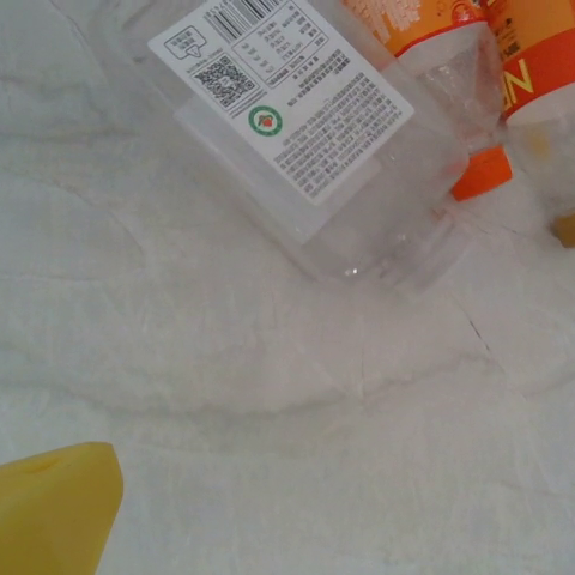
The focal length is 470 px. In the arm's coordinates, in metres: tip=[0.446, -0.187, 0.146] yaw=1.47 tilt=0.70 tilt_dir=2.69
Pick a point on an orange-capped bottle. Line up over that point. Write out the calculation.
Orange-capped bottle: pixel (454, 72)
Where the gripper would land: (276, 420)
Error right in the picture ≈ 0.069 m
Error up in the picture ≈ 0.152 m
Picture right, in the arm's axes = (cos(yaw), sin(yaw)) = (cos(1.47), sin(1.47)) = (0.101, 0.995)
Picture up, in the arm's axes = (-sin(yaw), cos(yaw)) = (-0.995, 0.101)
Move = error right * picture right + error up * picture up = 0.069 * (0.101, 0.995) + 0.152 * (-0.995, 0.101) = (-0.144, 0.084) m
Goal = tip + move = (0.446, -0.187) + (-0.144, 0.084) = (0.302, -0.103) m
Distance to move = sqrt((-0.144)^2 + 0.084^2) = 0.167 m
Lined up before moving (within 0.02 m)? 0.167 >= 0.02, so no
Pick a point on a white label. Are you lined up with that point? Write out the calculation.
White label: pixel (298, 132)
Where the gripper would land: (276, 420)
Error right in the picture ≈ -0.001 m
Error up in the picture ≈ 0.108 m
Picture right, in the arm's axes = (cos(yaw), sin(yaw)) = (cos(1.47), sin(1.47)) = (0.101, 0.995)
Picture up, in the arm's axes = (-sin(yaw), cos(yaw)) = (-0.995, 0.101)
Move = error right * picture right + error up * picture up = -0.001 * (0.101, 0.995) + 0.108 * (-0.995, 0.101) = (-0.108, 0.010) m
Goal = tip + move = (0.446, -0.187) + (-0.108, 0.010) = (0.338, -0.177) m
Distance to move = sqrt((-0.108)^2 + 0.010^2) = 0.108 m
Lined up (within 0.02 m)? 0.108 >= 0.02, so no
